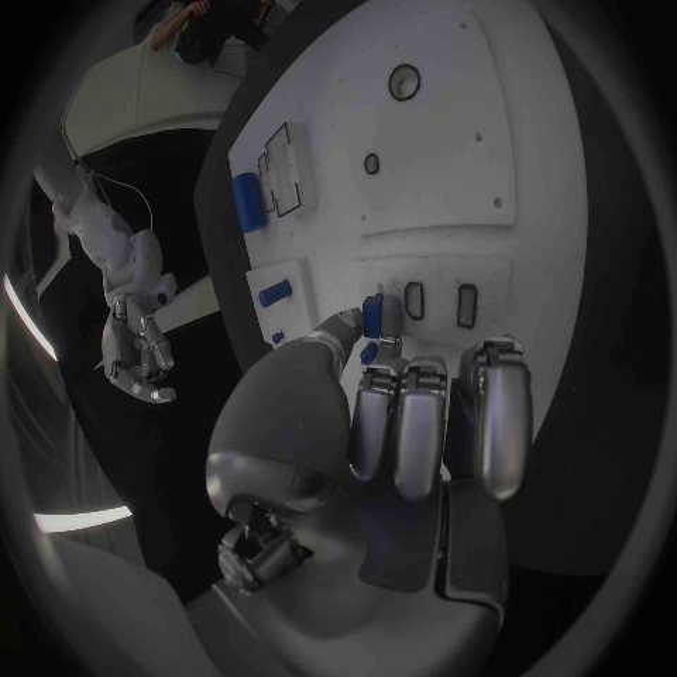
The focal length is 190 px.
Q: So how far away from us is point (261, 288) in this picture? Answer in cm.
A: 26.8 centimetres
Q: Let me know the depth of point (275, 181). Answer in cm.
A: 16.3 centimetres
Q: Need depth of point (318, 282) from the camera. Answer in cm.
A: 20.3 centimetres
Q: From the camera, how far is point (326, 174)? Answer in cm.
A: 14.4 centimetres
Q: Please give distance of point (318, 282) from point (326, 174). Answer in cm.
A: 9.0 centimetres
